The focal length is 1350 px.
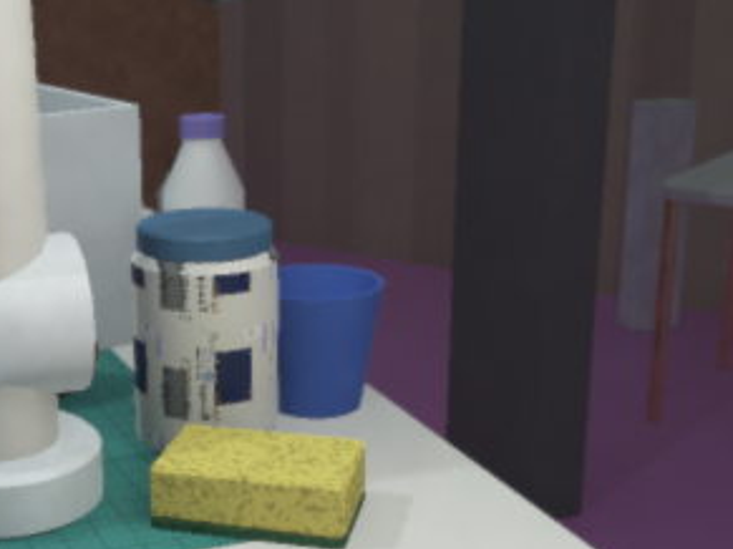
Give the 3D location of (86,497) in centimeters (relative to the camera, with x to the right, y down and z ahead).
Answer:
(-14.0, 11.3, 67.0)

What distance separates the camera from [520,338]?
2.220m

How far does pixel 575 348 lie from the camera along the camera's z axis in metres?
2.190

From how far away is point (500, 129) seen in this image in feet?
7.266

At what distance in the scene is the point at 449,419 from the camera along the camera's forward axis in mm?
2461

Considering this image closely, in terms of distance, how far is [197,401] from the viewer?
0.734 m

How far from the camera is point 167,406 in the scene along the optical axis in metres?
0.739

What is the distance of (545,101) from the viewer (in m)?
2.092

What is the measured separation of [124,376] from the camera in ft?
2.912
